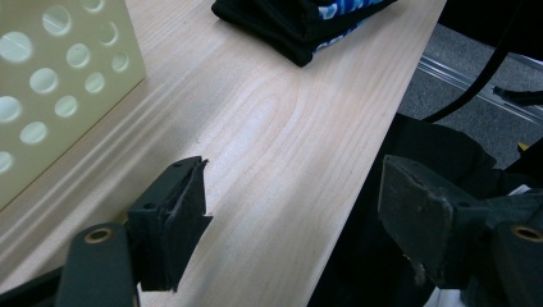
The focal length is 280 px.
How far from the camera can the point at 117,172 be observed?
0.124 meters

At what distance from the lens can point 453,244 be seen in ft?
0.214

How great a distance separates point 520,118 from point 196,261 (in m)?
1.409

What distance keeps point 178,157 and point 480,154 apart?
1.027ft

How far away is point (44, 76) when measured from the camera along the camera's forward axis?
0.314ft

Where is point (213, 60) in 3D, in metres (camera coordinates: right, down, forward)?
(-0.034, -0.054, 0.161)

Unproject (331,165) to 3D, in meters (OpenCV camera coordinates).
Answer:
(0.030, 0.006, 0.140)

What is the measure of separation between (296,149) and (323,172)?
0.018 metres

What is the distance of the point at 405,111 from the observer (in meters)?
1.026

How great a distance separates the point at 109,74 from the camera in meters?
0.123

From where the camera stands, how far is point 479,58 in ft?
4.011

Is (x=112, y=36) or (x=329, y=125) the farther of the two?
(x=329, y=125)

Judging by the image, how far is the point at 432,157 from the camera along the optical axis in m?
0.282

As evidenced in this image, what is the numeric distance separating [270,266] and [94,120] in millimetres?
105

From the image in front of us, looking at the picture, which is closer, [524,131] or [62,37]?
[62,37]

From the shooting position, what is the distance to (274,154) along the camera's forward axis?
13.9cm

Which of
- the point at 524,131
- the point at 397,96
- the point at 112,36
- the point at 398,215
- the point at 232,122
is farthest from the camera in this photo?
the point at 524,131

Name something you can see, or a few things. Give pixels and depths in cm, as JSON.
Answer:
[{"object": "cloth", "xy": [301, 26], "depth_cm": 15.8}]
